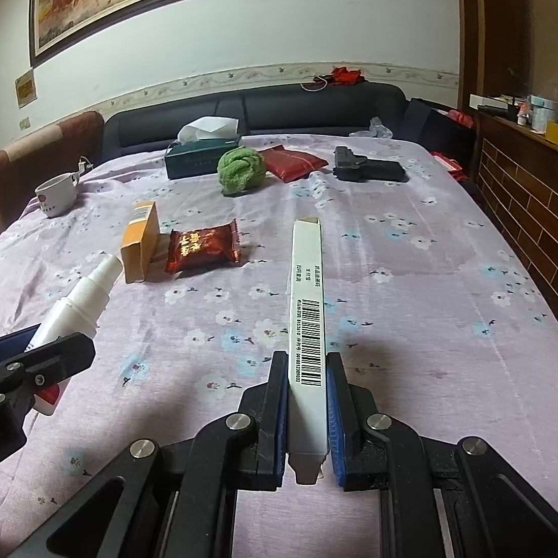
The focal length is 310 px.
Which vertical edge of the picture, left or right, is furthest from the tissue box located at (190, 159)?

right

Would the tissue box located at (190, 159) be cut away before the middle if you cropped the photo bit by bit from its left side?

yes

